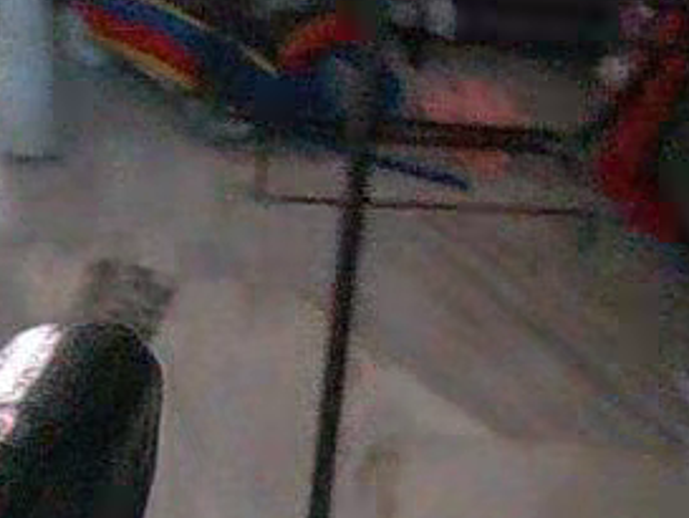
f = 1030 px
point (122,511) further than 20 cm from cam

no

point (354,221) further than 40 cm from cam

yes

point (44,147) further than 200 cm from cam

no

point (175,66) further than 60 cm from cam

yes

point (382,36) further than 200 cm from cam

no

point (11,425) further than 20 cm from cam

no

